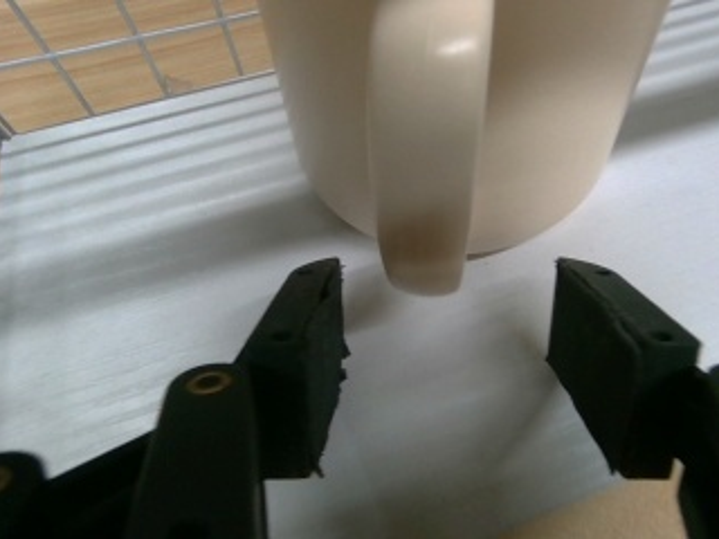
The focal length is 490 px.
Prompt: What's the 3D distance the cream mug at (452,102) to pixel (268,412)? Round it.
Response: 5 cm.

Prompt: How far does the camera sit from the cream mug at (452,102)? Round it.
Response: 5 cm.

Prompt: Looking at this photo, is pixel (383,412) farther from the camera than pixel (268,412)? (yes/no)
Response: Yes.

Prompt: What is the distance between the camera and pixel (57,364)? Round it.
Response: 12 cm.

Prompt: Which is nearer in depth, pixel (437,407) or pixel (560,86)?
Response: Pixel (560,86).

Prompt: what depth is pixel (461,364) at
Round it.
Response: 11 cm.

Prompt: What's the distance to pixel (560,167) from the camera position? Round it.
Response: 10 cm.

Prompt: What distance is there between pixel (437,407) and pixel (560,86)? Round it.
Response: 7 cm.

